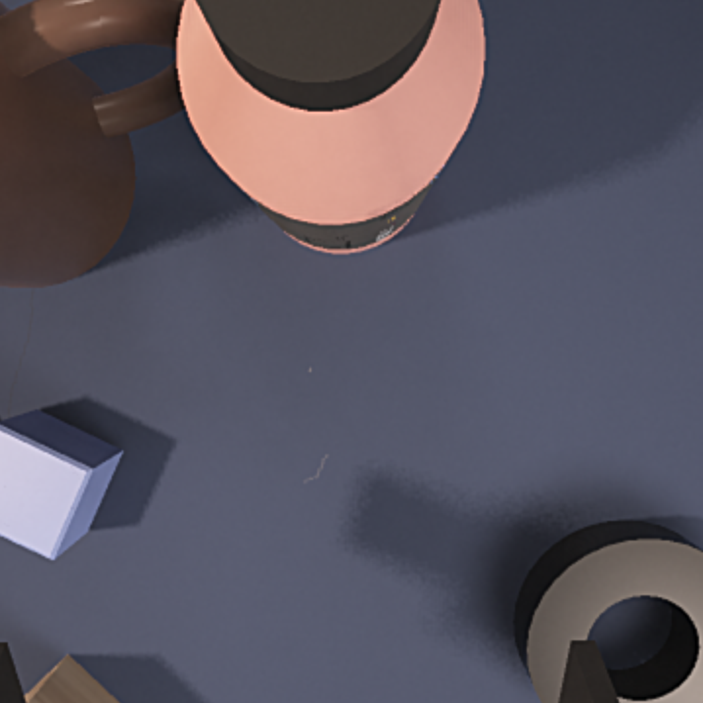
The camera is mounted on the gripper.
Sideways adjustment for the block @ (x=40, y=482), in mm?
left 71 mm
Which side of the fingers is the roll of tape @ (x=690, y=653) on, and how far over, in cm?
right 11.1 cm
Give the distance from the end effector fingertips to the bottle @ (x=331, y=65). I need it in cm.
10.2 cm
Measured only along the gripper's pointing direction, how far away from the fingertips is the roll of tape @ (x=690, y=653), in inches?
2.4 in
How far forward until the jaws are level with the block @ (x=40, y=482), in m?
0.069 m
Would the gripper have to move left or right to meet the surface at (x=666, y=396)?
right
